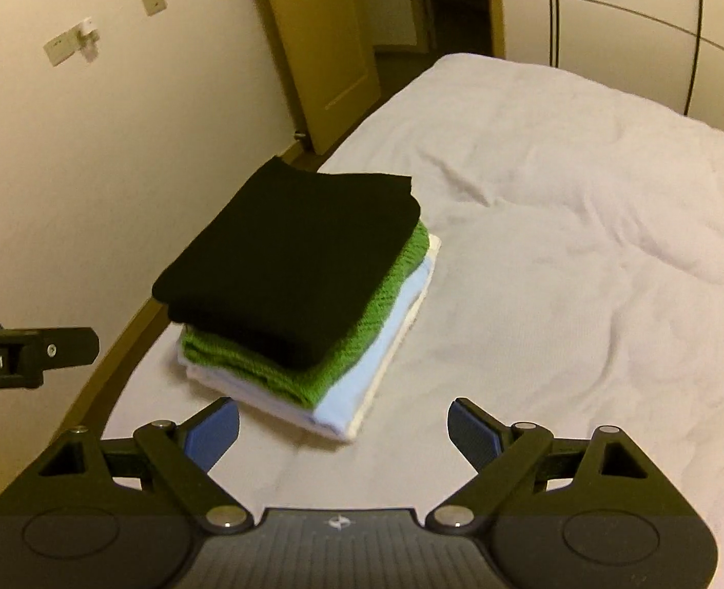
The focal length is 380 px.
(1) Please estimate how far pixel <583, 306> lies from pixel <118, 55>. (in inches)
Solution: ~55.9 in
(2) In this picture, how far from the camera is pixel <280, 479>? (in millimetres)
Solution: ~367 mm
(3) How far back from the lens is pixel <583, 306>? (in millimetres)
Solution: ~465 mm
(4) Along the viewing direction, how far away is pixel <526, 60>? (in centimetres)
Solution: ~153.4 cm
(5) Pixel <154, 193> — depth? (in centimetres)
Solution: ~128.1 cm
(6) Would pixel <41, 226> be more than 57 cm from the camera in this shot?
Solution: Yes
